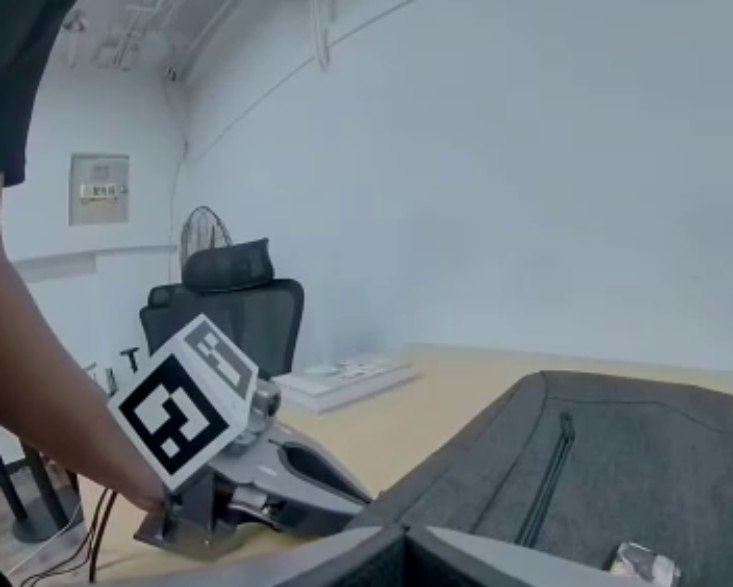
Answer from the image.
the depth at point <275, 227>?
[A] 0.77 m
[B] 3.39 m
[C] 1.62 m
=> [C]
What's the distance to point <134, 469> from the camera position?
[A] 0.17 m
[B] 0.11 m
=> [A]
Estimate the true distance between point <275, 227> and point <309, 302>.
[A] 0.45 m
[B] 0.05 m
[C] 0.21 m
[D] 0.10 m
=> [A]
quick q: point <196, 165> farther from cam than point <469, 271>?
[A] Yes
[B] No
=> [A]
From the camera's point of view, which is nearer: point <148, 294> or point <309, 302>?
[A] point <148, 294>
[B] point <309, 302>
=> [B]
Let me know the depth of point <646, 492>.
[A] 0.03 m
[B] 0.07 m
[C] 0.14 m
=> [C]
